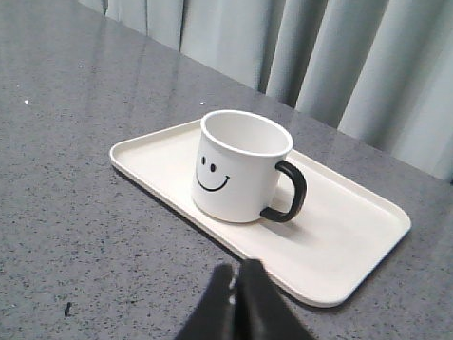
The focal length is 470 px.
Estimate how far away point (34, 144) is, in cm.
52.8
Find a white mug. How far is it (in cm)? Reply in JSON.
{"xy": [232, 163], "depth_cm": 43.0}
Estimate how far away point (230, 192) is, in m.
0.45
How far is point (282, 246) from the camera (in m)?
0.46
